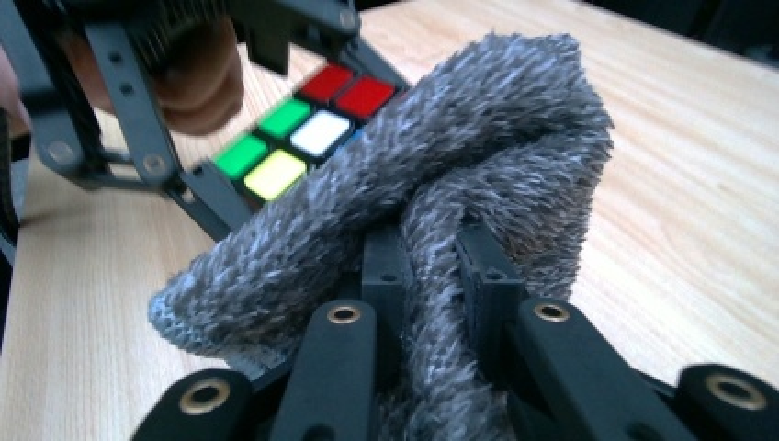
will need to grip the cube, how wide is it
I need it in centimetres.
It's about 1.5 cm across.

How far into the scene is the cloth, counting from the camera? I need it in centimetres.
Somewhere near 9.0 cm.

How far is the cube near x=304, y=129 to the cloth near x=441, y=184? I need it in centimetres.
About 5.4 cm apart.

